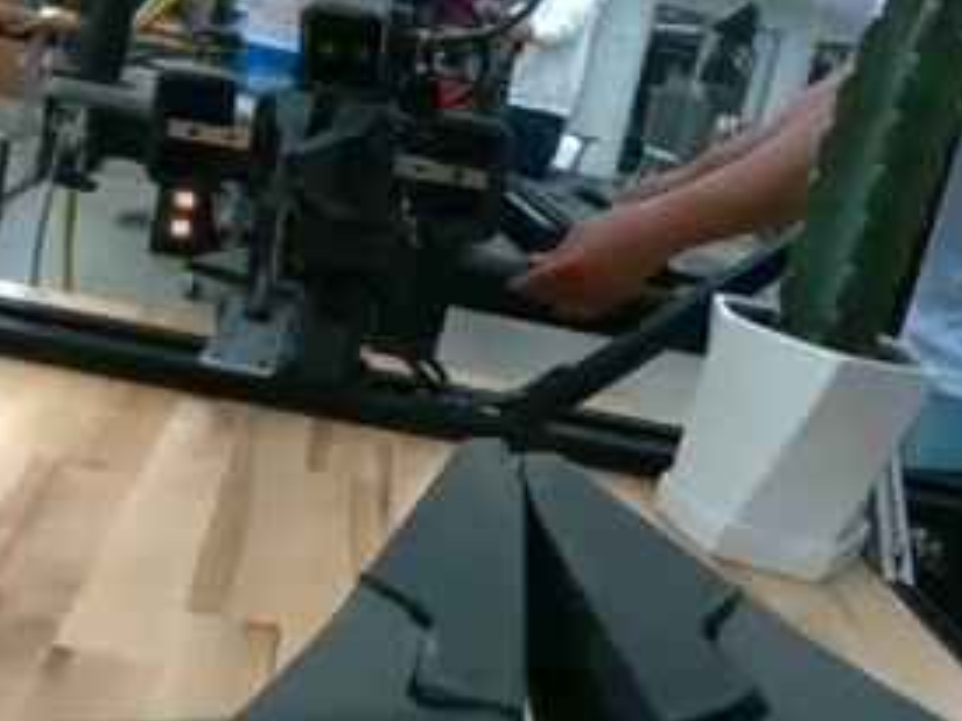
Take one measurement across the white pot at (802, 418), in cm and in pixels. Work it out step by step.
Real size: about 13.3 cm
Edge pixels: (689, 414), (884, 472)
Apparent size = sqrt((884 - 689)^2 + (472 - 414)^2) = 203 px
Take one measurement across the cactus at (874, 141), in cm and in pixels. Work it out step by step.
Real size: about 7.7 cm
Edge pixels: (830, 128), (947, 163)
Apparent size = sqrt((947 - 830)^2 + (163 - 128)^2) = 122 px
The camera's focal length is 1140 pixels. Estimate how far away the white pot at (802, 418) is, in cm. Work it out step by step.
Distance = focal length * real size / apparent size = 1140 * 13.3 / 203 = 74.7 cm
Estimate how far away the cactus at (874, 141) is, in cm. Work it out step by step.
Distance = focal length * real size / apparent size = 1140 * 7.7 / 122 = 72.0 cm
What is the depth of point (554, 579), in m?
0.08
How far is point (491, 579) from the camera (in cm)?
7.7
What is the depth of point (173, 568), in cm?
56.7
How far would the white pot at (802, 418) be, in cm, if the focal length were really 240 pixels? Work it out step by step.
Distance = focal length * real size / apparent size = 240 * 13.3 / 203 = 15.7 cm
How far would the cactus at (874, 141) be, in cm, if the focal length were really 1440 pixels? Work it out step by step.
Distance = focal length * real size / apparent size = 1440 * 7.7 / 122 = 90.9 cm
